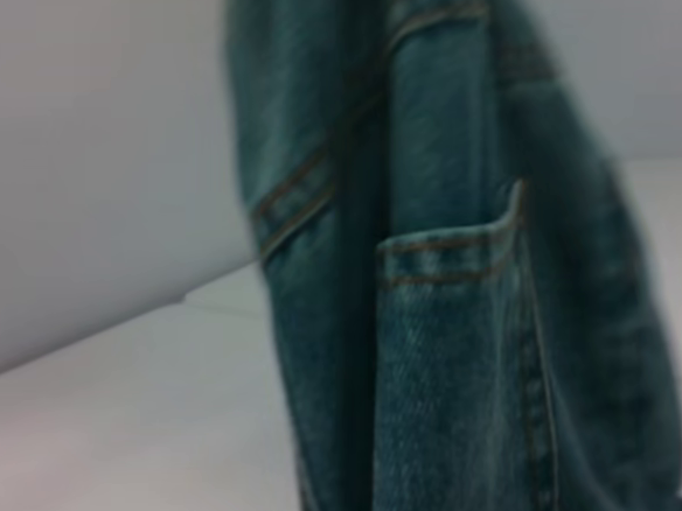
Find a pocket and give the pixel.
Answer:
[452,320]

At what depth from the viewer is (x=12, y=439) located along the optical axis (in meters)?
0.514

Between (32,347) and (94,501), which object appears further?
(32,347)

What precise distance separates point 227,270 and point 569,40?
562mm

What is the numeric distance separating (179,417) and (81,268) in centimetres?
27.9

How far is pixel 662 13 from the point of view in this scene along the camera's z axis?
89.2 centimetres

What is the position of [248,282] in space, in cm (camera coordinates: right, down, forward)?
(-10.6, 3.1, 80.4)

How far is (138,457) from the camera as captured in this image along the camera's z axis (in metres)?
0.446

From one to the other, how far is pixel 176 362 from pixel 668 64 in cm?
71.9

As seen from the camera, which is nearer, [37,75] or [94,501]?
[94,501]

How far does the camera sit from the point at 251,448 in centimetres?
42.6

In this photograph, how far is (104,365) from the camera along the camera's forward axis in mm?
631

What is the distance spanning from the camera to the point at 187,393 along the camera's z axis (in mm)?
530

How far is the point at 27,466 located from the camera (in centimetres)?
46.8

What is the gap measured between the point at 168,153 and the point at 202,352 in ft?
0.827

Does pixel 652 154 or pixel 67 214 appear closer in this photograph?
pixel 67 214

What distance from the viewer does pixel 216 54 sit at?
0.784 meters

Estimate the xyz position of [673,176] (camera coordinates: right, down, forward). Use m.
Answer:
(0.405, -0.096, 0.868)
